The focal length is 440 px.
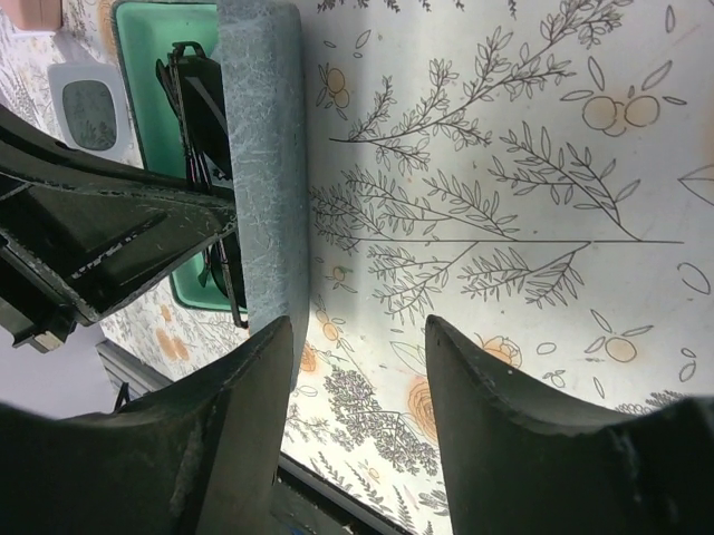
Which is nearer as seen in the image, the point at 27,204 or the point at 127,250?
the point at 27,204

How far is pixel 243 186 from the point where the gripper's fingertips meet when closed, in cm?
6.4

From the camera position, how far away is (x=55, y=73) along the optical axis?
0.944 feet

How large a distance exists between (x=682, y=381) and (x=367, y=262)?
0.428 ft

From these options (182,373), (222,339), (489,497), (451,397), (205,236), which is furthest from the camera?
(182,373)

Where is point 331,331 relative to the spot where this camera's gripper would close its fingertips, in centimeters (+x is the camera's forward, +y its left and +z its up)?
(10.5, 1.5, -1.5)

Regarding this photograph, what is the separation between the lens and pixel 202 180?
20.6 centimetres

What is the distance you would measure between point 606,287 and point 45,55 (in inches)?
19.46

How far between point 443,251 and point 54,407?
0.786 meters

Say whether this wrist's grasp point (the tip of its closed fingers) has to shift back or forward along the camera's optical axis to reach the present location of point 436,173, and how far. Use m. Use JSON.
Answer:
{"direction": "forward", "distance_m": 0.019}

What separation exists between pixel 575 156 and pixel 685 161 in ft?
0.092

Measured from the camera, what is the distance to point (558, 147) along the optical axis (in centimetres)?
13.5

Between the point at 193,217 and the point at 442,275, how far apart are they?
0.115 meters

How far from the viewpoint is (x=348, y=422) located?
10.97 inches

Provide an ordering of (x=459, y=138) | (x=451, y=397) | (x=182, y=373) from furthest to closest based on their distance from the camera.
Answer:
(x=182, y=373), (x=459, y=138), (x=451, y=397)

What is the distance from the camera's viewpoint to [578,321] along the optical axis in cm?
15.2

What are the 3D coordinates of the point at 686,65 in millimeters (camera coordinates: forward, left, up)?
(108, -81, 52)

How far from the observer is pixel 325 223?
0.729 feet

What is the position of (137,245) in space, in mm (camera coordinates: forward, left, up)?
(197, 101, 12)

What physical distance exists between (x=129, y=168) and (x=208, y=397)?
0.530 feet

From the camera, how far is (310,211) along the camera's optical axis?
0.226 m

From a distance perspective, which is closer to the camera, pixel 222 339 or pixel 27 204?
pixel 27 204

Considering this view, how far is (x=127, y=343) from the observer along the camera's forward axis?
58.7 centimetres

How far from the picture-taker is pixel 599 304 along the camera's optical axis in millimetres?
145

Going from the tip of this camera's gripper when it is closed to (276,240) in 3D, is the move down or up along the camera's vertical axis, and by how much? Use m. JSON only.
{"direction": "up", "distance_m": 0.031}

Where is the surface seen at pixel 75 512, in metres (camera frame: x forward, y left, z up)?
(0.044, 0.029, -0.024)
